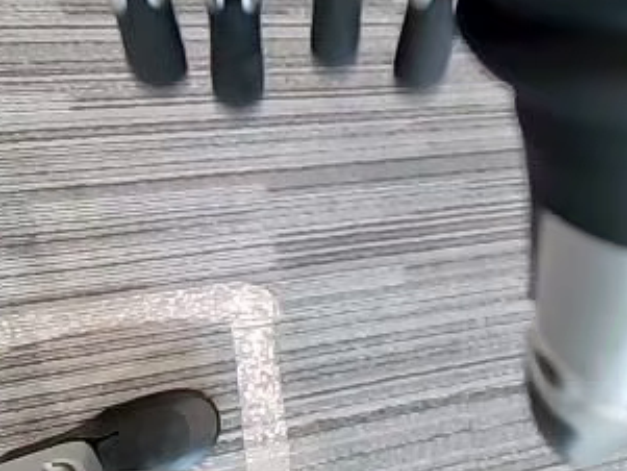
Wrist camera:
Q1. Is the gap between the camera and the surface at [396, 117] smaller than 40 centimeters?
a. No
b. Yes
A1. a

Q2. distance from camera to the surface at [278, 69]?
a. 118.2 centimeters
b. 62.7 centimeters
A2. b

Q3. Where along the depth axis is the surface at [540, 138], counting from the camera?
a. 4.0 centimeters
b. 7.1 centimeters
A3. b

